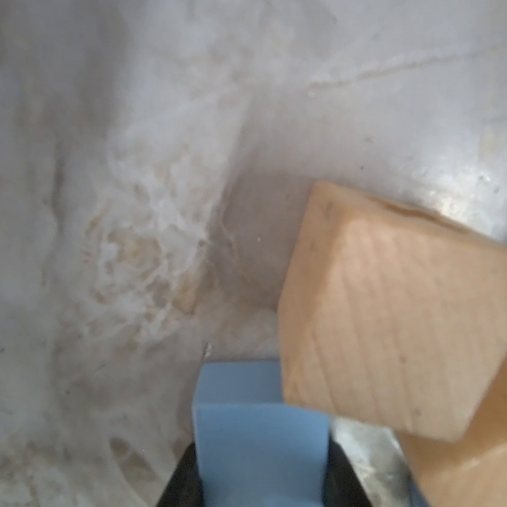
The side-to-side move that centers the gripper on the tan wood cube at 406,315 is 0.8 in to the right.
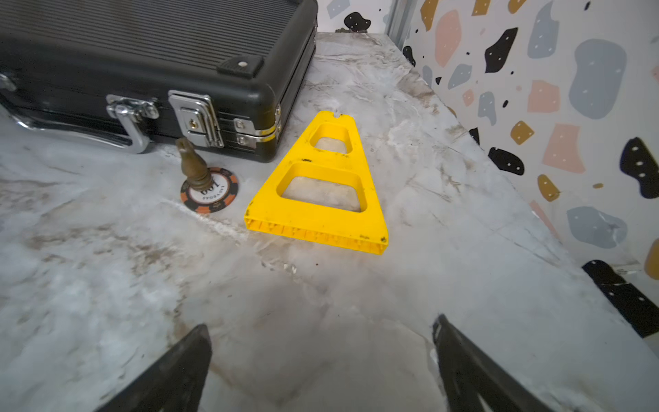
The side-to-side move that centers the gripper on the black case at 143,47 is 5.1 in to the left.
